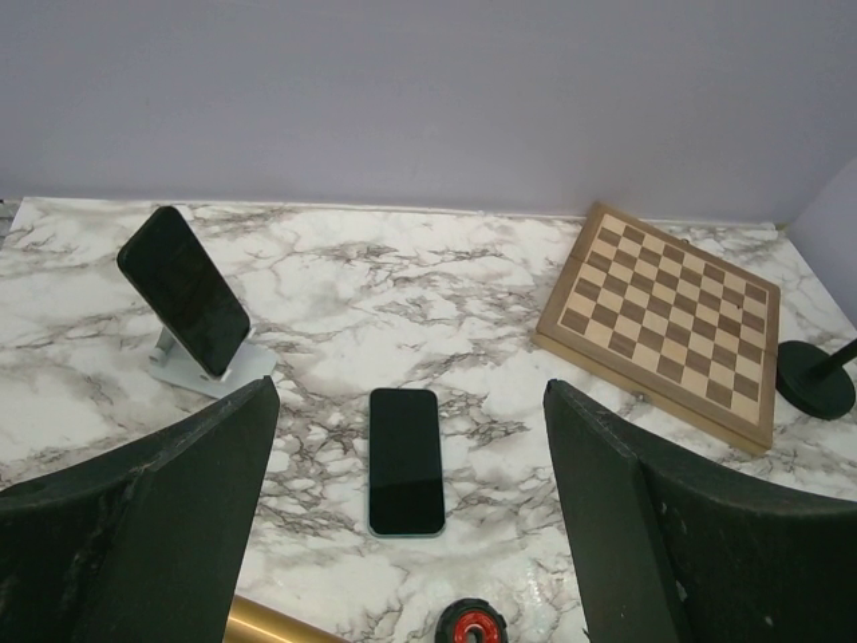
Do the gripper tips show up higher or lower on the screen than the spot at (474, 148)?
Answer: lower
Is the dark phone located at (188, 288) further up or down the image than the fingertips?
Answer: up
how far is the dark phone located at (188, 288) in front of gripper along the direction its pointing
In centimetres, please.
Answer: 22.1 centimetres
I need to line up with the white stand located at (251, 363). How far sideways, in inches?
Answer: left: 7.0 inches
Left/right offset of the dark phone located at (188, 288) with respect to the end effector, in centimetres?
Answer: left: 19.6 centimetres
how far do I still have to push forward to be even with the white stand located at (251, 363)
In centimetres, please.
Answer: 23.1 centimetres
